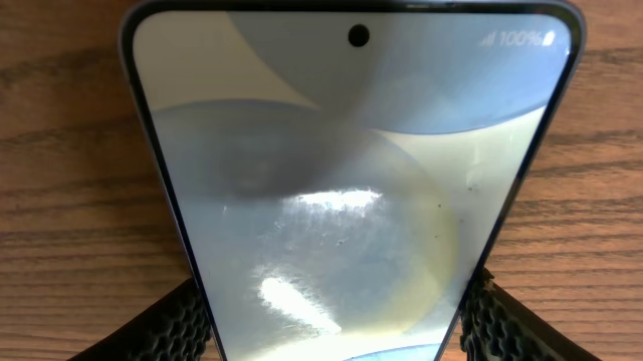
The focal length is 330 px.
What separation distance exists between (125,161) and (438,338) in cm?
10.2

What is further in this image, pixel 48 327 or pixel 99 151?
pixel 48 327

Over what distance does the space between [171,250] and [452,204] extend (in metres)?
0.076

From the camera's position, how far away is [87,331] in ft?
0.382

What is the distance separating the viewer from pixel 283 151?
63mm

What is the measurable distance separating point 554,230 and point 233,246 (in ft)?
0.285

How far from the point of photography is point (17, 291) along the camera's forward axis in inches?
4.07

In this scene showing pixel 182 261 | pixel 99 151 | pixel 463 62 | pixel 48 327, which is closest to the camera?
pixel 463 62

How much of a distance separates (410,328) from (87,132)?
9.9cm

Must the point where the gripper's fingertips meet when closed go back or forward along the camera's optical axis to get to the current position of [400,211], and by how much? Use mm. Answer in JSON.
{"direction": "back", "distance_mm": 24}

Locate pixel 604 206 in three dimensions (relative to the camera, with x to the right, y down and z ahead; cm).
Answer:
(7.5, 0.7, 8.6)

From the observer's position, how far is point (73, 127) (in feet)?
0.233

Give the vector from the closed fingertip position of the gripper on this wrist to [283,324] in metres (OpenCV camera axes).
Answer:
(-0.011, 0.009, 0.001)

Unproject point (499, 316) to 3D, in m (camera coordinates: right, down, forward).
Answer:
(0.040, 0.031, 0.073)

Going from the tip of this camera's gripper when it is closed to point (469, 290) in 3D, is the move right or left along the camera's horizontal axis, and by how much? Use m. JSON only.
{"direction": "right", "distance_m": 0.041}

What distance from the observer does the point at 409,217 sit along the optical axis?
0.235ft

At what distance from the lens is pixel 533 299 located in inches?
4.27

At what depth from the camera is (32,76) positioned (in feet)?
0.212

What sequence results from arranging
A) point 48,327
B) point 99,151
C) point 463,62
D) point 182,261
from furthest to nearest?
point 48,327 > point 182,261 > point 99,151 > point 463,62

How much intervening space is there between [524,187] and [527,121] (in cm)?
2.9

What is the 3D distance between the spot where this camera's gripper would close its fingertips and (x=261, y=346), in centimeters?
2.7

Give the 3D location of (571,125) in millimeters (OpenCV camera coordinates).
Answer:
(56, -12, 72)

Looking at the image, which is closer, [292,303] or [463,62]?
[463,62]

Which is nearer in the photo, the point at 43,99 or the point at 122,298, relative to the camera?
the point at 43,99

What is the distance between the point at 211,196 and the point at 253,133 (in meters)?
0.018

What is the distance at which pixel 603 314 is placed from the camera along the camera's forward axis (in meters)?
0.114

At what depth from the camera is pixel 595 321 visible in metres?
0.116
